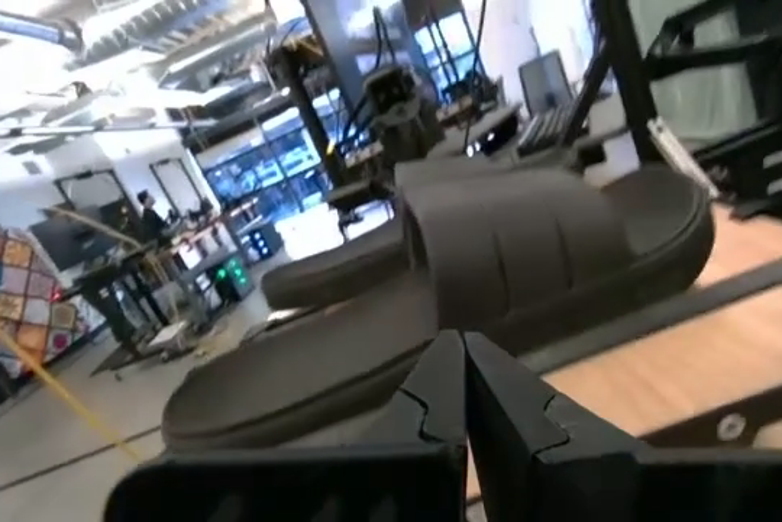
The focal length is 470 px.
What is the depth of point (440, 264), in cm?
17.8
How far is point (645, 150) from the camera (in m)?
0.721
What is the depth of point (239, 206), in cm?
515.8
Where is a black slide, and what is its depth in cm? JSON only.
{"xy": [546, 254], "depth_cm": 18.0}
